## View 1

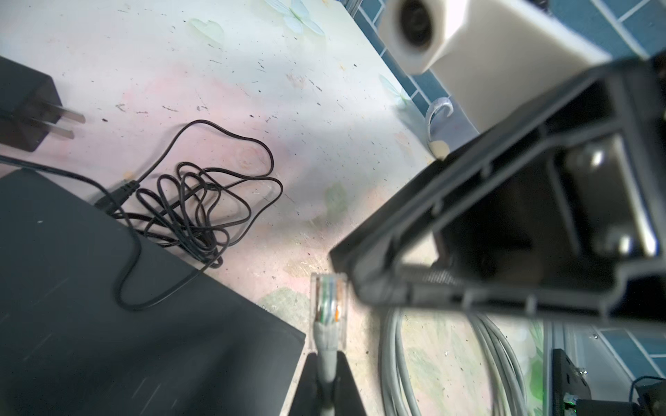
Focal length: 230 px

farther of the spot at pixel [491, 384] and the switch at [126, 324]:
spot at pixel [491, 384]
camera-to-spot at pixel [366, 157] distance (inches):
12.1
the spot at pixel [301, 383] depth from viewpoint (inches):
3.0
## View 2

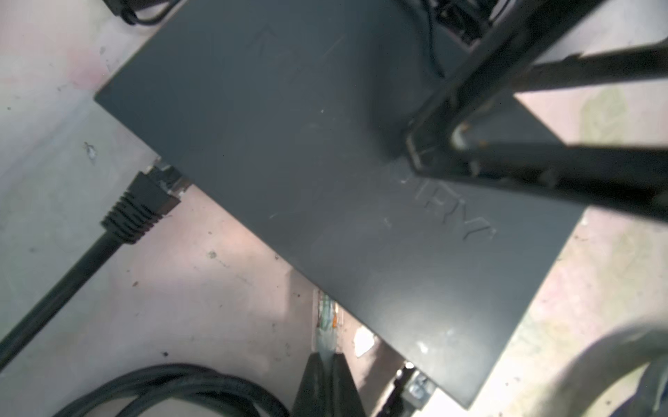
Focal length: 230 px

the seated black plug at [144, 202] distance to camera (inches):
3.2
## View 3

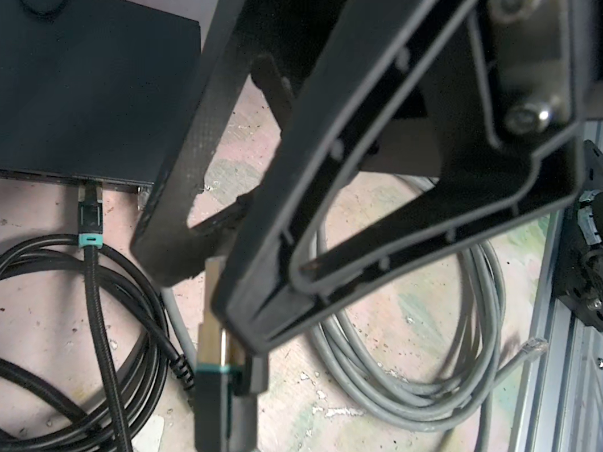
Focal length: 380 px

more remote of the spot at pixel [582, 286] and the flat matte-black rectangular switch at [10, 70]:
spot at pixel [582, 286]
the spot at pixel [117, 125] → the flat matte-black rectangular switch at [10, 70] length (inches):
2.1
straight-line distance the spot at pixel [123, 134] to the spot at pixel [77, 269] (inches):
2.7
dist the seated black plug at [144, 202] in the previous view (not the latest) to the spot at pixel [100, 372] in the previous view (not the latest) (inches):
2.7
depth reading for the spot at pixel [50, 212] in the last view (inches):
7.0
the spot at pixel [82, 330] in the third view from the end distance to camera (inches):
3.7
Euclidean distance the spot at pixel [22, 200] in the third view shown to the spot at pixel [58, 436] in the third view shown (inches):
4.3
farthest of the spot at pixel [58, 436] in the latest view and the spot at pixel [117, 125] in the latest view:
spot at pixel [117, 125] in the latest view
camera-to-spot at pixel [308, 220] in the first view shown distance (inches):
8.3
